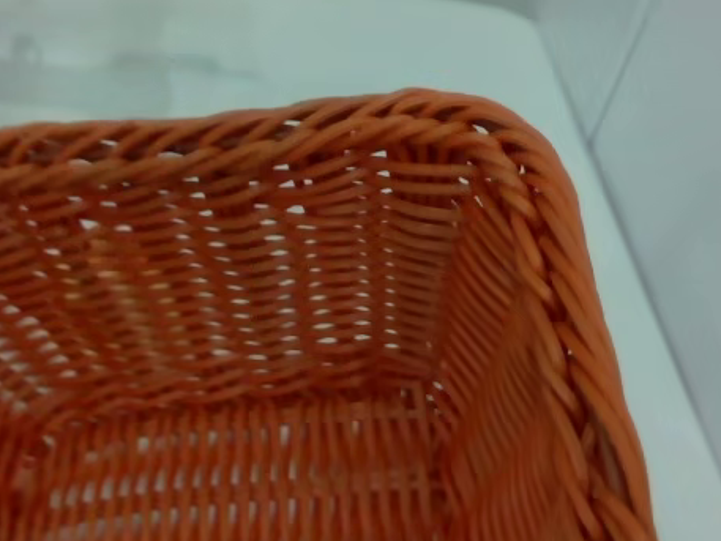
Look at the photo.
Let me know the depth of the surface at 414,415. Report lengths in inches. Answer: 14.5
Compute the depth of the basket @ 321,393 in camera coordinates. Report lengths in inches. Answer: 14.7
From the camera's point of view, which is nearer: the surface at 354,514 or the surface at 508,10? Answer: surface at 354,514
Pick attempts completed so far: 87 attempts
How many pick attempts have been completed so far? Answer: So far, 87 attempts have been completed.
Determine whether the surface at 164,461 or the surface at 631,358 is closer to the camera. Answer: surface at 164,461
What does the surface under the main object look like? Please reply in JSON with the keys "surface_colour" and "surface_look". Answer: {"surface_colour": "white", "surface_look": "smooth and pale, with a rounded corner"}
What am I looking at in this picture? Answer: This is a close view into an orange-brown woven basket sitting on a pale, smooth surface.
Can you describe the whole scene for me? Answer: An orange-brown woven basket with a braided rim fills most of the view, seen from above at one of its corners. It rests on a smooth, pale white surface with a rounded corner, and a light grey area lies beyond the edge on the right. The part of the basket's inside that shows looks empty, and light comes through the gaps in the weave.
